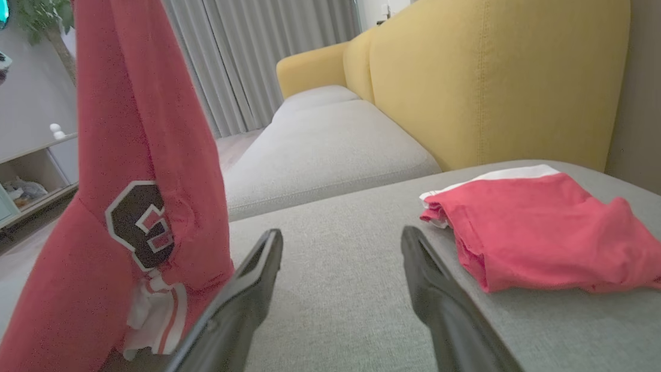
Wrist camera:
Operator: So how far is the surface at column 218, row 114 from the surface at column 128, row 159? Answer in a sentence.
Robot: The distance of the surface at column 218, row 114 from the surface at column 128, row 159 is about 3.741 m.
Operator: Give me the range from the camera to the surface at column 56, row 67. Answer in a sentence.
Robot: Seen from the camera, the surface at column 56, row 67 lies at a depth of 2.834 m.
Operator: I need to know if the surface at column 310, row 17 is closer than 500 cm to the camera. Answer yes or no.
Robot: yes
